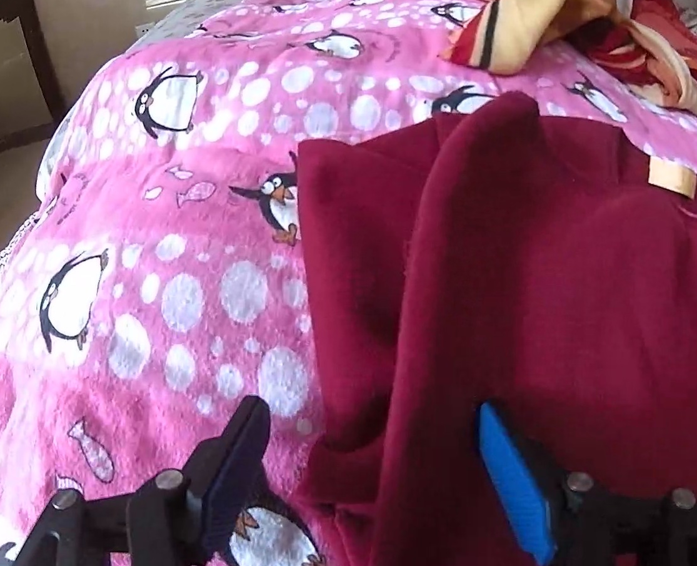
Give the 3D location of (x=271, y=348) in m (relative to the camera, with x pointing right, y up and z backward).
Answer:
(-0.028, -0.024, -0.136)

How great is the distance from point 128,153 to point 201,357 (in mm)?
161

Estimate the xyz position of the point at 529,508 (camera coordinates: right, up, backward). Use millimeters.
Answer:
(40, -50, -67)

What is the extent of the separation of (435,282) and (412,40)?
0.648 ft

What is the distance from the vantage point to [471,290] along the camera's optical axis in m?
0.118

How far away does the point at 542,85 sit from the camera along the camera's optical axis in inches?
8.03

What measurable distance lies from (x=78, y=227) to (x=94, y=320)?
78 mm

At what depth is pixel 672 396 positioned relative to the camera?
0.101 meters

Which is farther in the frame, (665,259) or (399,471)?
(665,259)

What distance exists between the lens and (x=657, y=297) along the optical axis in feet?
0.395

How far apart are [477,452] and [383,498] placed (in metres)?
0.033

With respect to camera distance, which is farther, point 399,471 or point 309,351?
point 309,351

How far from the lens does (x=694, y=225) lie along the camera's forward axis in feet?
0.506

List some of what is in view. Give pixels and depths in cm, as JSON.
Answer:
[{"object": "pink penguin blanket", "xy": [186, 278], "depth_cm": 13.9}]

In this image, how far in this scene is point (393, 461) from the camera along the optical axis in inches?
3.80

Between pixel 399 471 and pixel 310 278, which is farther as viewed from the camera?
pixel 310 278

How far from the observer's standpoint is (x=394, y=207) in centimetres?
14.4

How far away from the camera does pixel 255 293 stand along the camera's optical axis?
142 millimetres
